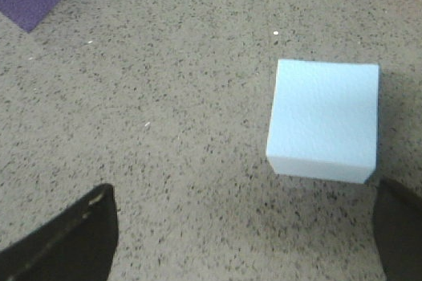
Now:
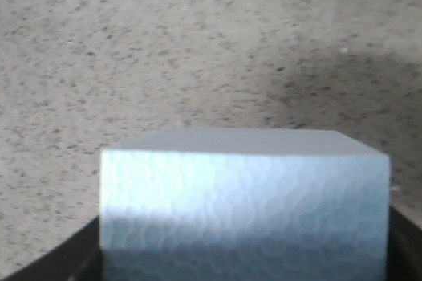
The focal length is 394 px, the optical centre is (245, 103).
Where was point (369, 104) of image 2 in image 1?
[191, 100]
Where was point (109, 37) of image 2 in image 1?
[20, 89]
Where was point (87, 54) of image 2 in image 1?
[3, 102]
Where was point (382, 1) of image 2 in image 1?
[194, 39]
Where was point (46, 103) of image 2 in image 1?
out of view
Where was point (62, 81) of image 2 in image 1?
out of view
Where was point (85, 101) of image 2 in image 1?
[0, 134]
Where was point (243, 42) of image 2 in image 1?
[109, 77]
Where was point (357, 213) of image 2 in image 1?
moved
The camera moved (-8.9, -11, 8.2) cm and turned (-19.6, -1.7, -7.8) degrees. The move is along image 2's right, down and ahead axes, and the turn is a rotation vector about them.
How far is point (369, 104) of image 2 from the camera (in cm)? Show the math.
In image 1: (191, 100)
Lens distortion: small
Without the rotation = (191, 100) rotated by (19.6, 1.7, 7.8) degrees = (210, -47)
Parallax in x = 210 - 369 = -159 px
Pixels from centre = 210 - 245 = -35 px
Depth = (focal length * move right - pixels from centre * move ahead) / parallax = (394 * (-8.9) - (-35) * 8.2) / (-159) = (-3506.6 - (-287)) / (-159) = -3219.6 / (-159) = 20.2 cm
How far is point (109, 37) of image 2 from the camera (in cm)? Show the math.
In image 1: (20, 89)
Lens distortion: small
Without the rotation = (20, 89) rotated by (19.6, 1.7, 7.8) degrees = (30, -85)
Parallax in y = -85 - 37 = -122 px
Pixels from centre = -85 - 103 = -188 px
Depth = (focal length * move down - pixels from centre * move ahead) / parallax = (394 * (-11) - (-188) * 8.2) / (-122) = (-4334 - (-1541.6)) / (-122) = -2792.4 / (-122) = 22.9 cm
